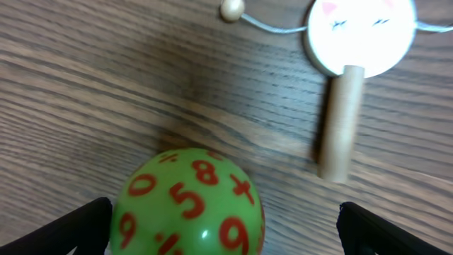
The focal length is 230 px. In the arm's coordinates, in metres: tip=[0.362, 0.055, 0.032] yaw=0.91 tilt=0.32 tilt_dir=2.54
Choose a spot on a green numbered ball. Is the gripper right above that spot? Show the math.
Green numbered ball: at (189, 212)
Spot straight below the gripper: (224, 209)
Gap right in the picture: about -0.011 m
Gap up in the picture: about 0.009 m
Picture right, in the arm's axes = (cos(yaw), sin(yaw)) = (cos(0.91), sin(0.91)) = (0.614, 0.790)
Picture up, in the arm's axes = (-sin(yaw), cos(yaw)) = (-0.790, 0.614)
Move = gap right * picture right + gap up * picture up = -0.011 * (0.614, 0.790) + 0.009 * (-0.790, 0.614) = (-0.014, -0.003) m
Target = tip + move = (0.362, 0.055) + (-0.014, -0.003) = (0.348, 0.052) m
Distance to move = sqrt((-0.014)^2 + (-0.003)^2) = 0.014 m
Lined up (within 0.02 m)? 0.014 < 0.02, so yes
